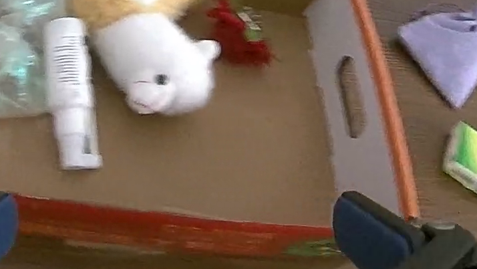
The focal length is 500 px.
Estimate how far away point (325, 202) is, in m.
0.339
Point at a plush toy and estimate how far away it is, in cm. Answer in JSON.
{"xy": [147, 33], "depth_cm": 32.1}
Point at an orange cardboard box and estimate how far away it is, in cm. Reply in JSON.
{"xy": [385, 87], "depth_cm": 31.6}
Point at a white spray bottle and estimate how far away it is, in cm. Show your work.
Pixel: (74, 87)
Edges: (61, 17), (78, 170)
Size in pixels = sqrt((78 - 61)**2 + (170 - 17)**2) = 154 px
Real size ~ 10.0 cm
Depth = focal length * real size / size in pixels = 500 * 10.0 / 154 = 32.5 cm
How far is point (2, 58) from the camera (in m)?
0.295
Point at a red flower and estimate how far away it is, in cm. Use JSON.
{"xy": [238, 33], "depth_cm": 35.8}
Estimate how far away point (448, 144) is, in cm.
40.4
